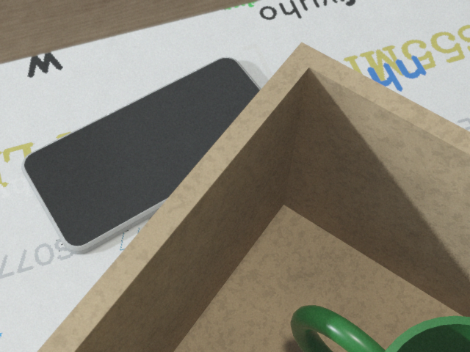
Operator: Find which of the phone at <135, 155> and the point at <66, 334> lies farther from the camera.
Robot: the phone at <135, 155>
Operator: Which is at a greater distance from the camera, the point at <446, 37> or the point at <92, 202>?
Robot: the point at <446, 37>
Operator: Please tell me whether the point at <453, 89> or the point at <343, 271> is farther from the camera.
Robot: the point at <453, 89>
Operator: which is nearer, the point at <289, 90> or the point at <277, 348>
Robot: the point at <289, 90>
Operator: Please compute the straight-line distance between the phone at <135, 155> and the point at <277, 348>. Measure in mm.
Robot: 129 mm
